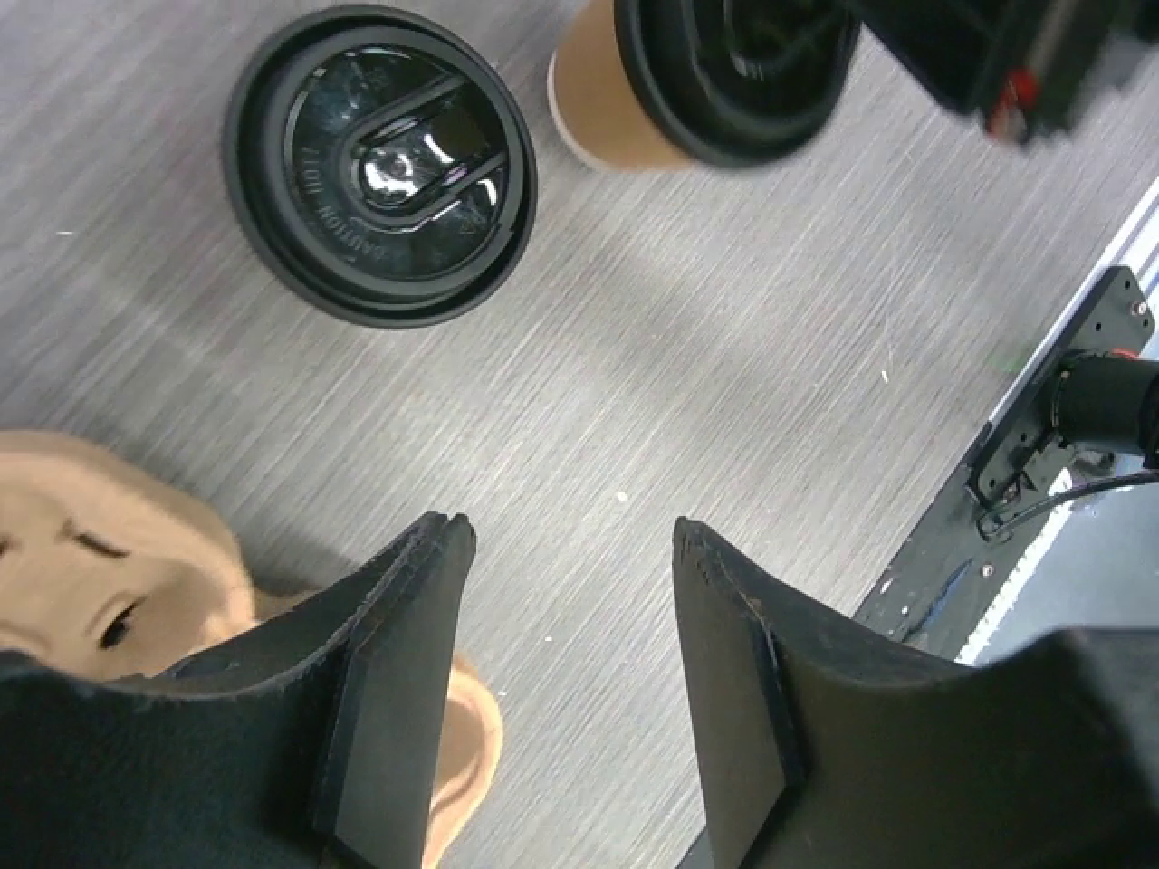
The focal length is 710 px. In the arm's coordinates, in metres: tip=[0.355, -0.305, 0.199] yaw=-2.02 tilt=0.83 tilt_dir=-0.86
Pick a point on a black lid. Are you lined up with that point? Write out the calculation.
Black lid: at (737, 80)
Where the gripper would land if it went straight down: (404, 428)
Gap right in the picture ≈ 0.081 m
Gap up in the picture ≈ 0.118 m
Picture right, in the arm's axes = (cos(yaw), sin(yaw)) = (cos(-2.02), sin(-2.02)) = (-0.434, -0.901)
Picture up, in the arm's axes = (-sin(yaw), cos(yaw)) = (0.901, -0.434)
Move = gap right × picture right + gap up × picture up = 0.081 × (-0.434, -0.901) + 0.118 × (0.901, -0.434) = (0.071, -0.124) m
Target = tip + move = (0.355, -0.305) + (0.071, -0.124) = (0.426, -0.429) m
Length of the move = √(0.071² + (-0.124)²) = 0.143 m
Lined up (within 0.02 m)? 0.143 ≥ 0.02, so no
